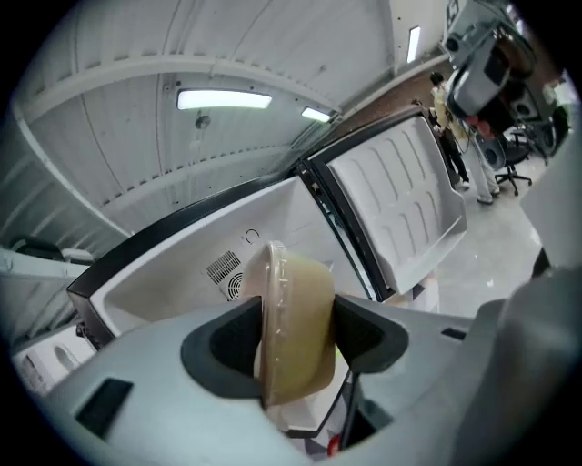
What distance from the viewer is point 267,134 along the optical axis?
291.3 cm

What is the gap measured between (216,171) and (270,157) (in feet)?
6.07

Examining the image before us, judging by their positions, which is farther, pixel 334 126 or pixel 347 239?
pixel 334 126

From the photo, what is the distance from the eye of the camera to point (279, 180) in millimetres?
255

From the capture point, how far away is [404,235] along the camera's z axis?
31.1 cm

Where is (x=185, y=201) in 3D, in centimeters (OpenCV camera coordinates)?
(-286.4, -76.7, 305.6)

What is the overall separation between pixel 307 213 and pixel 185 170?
116.68 inches

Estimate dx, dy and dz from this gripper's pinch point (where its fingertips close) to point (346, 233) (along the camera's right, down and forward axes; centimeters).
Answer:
(11.5, -4.7, 19.9)

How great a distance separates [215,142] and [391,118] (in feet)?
9.30

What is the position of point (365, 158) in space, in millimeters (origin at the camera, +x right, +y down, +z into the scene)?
(163, -163, 271)

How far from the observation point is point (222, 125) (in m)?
1.79

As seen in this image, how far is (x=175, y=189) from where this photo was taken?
2343 millimetres

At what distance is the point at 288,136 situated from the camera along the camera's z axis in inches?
140.93

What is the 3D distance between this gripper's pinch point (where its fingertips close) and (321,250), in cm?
26.8

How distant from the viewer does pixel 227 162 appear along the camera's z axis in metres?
2.79

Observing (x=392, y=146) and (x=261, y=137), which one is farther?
(x=261, y=137)

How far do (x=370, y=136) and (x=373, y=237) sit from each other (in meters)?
0.24

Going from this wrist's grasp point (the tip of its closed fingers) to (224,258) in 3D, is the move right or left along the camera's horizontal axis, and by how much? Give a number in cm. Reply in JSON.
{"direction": "left", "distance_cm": 18.8}

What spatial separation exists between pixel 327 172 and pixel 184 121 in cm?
221.3

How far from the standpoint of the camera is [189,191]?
283.7cm

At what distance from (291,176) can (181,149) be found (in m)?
2.54

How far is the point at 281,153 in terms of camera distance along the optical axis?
4.14 m

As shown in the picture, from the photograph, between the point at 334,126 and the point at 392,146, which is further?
the point at 334,126

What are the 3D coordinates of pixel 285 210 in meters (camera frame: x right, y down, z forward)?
(-0.022, -0.053, 0.363)

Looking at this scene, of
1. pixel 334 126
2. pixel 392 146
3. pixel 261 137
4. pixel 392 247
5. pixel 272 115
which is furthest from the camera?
pixel 334 126

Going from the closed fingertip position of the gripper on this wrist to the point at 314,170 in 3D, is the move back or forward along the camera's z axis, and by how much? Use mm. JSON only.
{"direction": "forward", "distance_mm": 164}

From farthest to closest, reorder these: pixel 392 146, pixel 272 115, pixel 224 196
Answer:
pixel 272 115, pixel 392 146, pixel 224 196
